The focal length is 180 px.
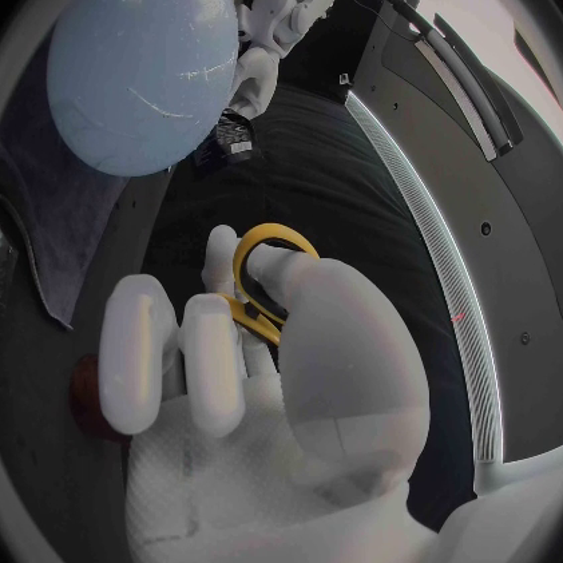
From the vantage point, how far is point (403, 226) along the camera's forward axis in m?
1.25

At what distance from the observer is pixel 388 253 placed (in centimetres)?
104.2

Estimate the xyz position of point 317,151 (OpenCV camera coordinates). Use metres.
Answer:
(0.284, -0.824, 1.280)

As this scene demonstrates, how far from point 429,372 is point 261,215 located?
3.880ft

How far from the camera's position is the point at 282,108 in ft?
5.04

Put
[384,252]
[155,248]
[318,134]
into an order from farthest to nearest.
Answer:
[318,134], [384,252], [155,248]

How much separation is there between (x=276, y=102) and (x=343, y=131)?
0.77m

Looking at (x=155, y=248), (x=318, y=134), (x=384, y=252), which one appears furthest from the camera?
(x=318, y=134)

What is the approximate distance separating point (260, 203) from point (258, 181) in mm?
150

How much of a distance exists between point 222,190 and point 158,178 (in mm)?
536

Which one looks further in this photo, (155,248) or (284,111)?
(284,111)

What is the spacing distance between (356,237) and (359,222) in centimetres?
12.4

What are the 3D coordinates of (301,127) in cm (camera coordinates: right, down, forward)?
(18.0, -111.8, 141.5)

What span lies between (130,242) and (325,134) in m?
1.79

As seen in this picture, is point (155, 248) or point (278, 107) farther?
point (278, 107)

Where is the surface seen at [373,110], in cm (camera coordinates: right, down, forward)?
(115.0, -173.0, 171.5)

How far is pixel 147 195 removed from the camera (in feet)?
0.97

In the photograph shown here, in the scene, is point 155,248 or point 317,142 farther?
point 317,142

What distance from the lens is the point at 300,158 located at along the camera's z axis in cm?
115.8

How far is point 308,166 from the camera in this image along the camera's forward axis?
3.748ft

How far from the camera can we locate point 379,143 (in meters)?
1.70

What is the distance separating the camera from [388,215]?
48.30 inches

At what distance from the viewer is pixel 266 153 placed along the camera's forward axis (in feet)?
3.54
